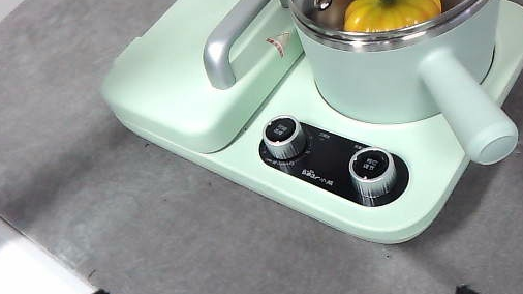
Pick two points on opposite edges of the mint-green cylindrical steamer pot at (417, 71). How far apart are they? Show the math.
Actual size ~ 14.2 cm
Opposite edges: (310, 65), (493, 51)
Size in pixels = sqrt((493 - 310)**2 + (65 - 51)**2) = 184 px
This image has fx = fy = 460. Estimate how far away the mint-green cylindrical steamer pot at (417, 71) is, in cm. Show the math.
Distance from the camera = focal length * actual size / size in pixels = 460 * 14.2 / 184 = 35.5 cm
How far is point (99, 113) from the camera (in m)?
0.590
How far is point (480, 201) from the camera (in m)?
0.382
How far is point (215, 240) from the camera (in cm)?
43.7
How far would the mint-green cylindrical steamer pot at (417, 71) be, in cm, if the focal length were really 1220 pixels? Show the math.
Distance from the camera = focal length * actual size / size in pixels = 1220 * 14.2 / 184 = 94.2 cm
